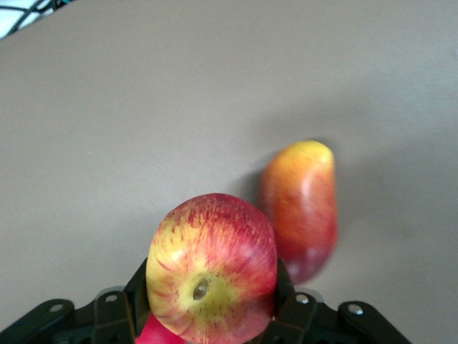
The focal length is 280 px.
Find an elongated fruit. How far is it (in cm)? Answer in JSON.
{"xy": [300, 208], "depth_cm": 20.4}
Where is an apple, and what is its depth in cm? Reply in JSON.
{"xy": [212, 269], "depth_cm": 11.2}
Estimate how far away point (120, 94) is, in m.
0.277
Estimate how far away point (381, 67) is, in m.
0.242
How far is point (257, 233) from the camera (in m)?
0.121
